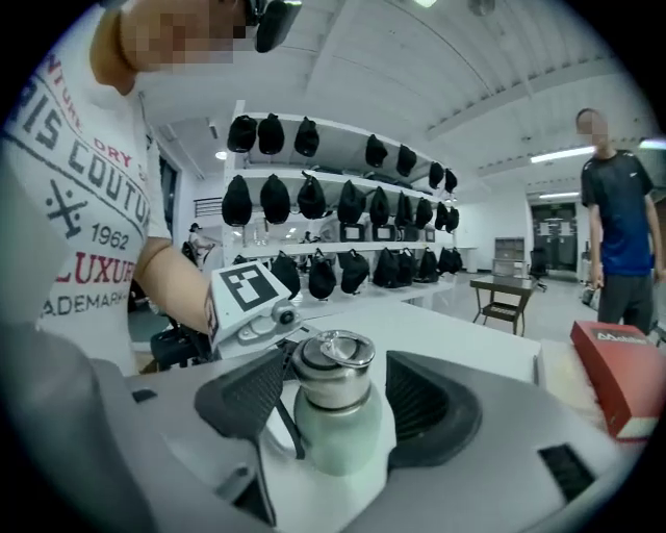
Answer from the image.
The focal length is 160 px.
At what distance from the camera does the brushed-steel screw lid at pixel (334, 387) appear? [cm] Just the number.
8.1
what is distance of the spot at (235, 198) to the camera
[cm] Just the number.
59.6
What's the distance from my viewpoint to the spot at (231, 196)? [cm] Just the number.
59.2
